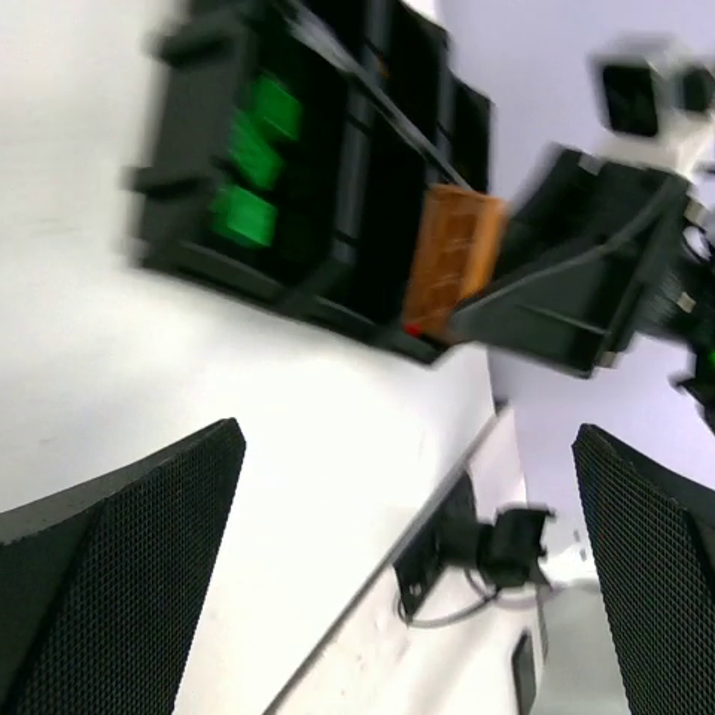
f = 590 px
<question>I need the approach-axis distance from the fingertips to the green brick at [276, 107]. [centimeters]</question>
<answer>around 33.9 centimeters</answer>
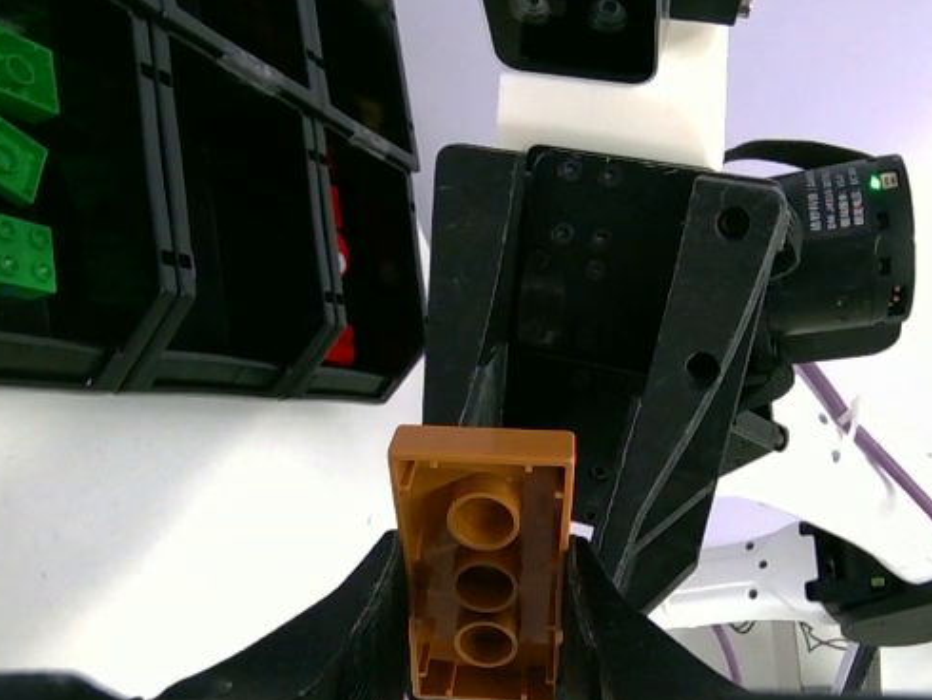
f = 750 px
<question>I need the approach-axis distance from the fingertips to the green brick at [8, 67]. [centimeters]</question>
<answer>around 26.9 centimeters</answer>
